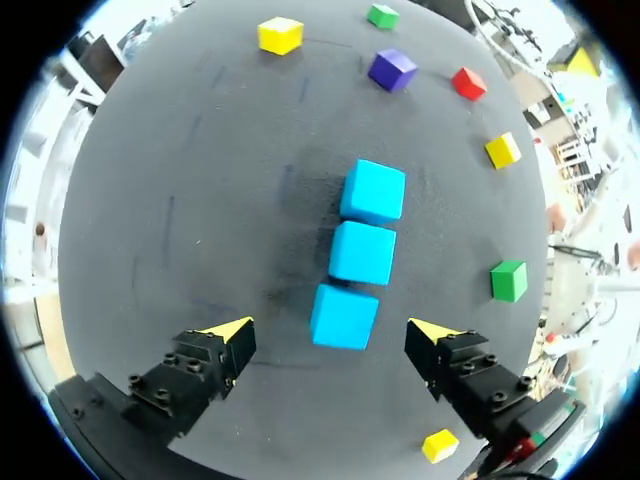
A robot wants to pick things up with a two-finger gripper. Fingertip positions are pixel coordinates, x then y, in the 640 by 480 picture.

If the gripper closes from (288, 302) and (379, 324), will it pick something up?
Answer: Yes

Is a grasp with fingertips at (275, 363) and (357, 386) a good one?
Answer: No

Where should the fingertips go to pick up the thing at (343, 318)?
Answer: [[296, 302], [376, 317]]

